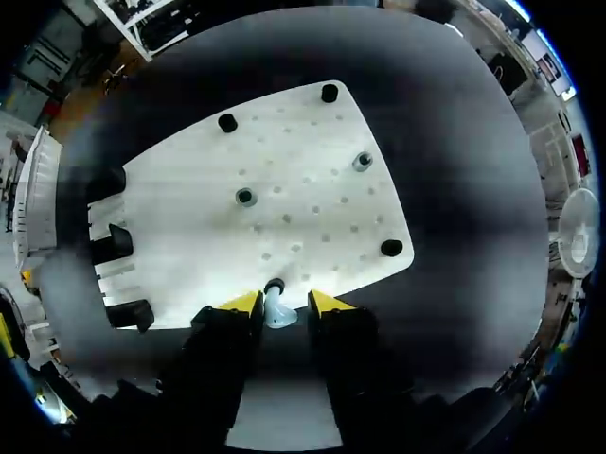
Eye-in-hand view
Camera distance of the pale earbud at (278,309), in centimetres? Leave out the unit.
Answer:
9.3
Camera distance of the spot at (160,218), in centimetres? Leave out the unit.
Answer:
13.4
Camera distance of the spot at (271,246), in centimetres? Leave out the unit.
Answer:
12.9
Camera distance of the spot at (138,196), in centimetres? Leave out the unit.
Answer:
13.7
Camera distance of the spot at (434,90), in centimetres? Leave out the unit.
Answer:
13.9
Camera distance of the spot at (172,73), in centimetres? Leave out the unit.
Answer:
15.5
